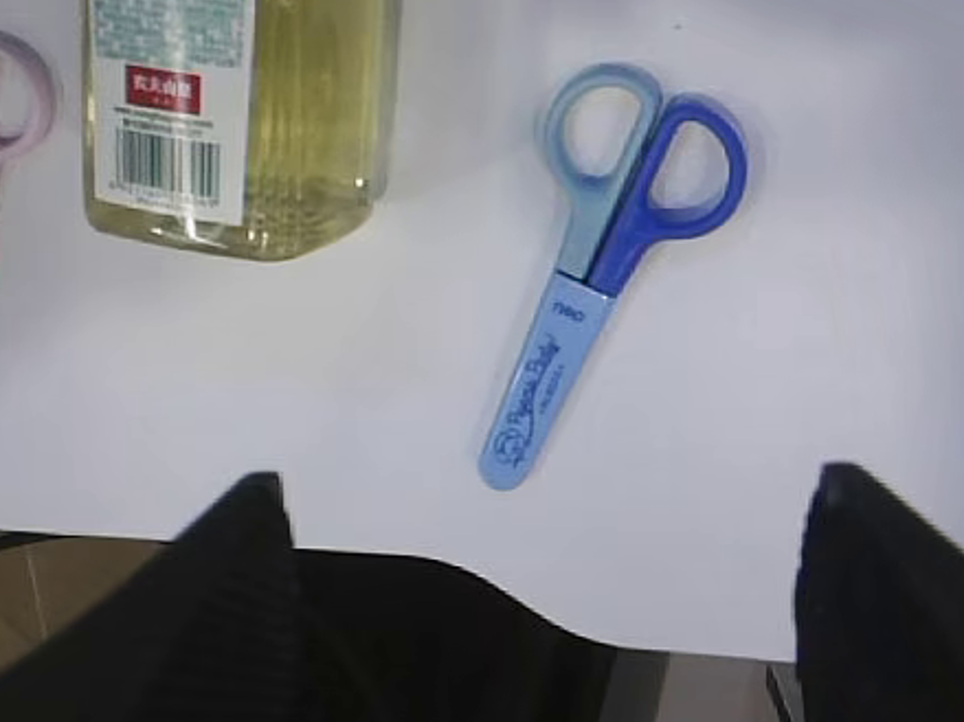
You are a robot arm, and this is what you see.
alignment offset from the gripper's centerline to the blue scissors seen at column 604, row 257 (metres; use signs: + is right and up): [0.02, -0.04]
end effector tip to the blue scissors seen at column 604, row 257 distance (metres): 0.16
